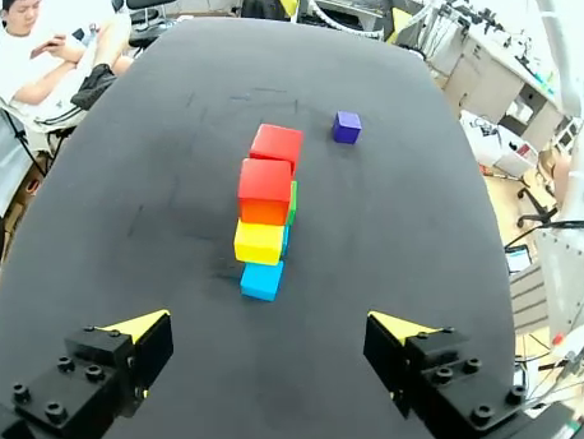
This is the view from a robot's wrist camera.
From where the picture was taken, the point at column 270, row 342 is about 9 inches away.
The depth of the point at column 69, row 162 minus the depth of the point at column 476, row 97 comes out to -47 inches.
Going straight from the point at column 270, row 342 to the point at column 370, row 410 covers 5 inches.
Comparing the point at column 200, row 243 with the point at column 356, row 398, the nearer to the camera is the point at column 356, row 398.
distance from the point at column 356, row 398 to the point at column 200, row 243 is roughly 9 inches
